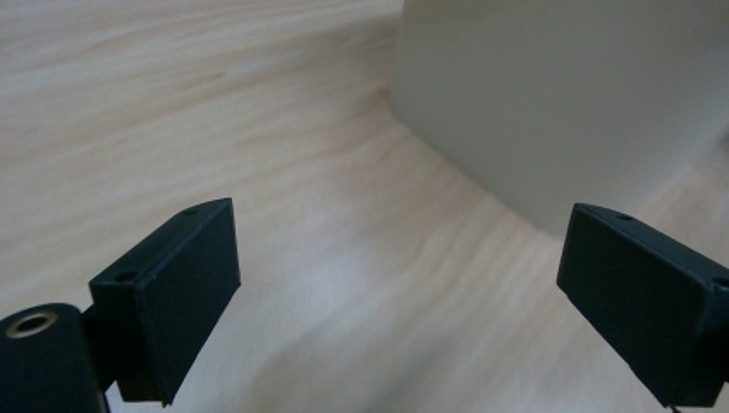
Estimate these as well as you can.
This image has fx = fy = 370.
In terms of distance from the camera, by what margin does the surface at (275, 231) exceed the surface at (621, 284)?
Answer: 2.9 inches
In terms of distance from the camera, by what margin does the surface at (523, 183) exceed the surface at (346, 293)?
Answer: 1.3 inches
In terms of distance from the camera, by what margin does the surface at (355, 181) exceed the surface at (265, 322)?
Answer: 1.9 inches
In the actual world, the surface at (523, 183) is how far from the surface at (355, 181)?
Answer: 3.1 inches
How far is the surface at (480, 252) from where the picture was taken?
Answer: 6.3 inches
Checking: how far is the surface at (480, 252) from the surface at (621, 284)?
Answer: 3.3 inches
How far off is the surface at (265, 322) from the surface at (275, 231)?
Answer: 1.5 inches
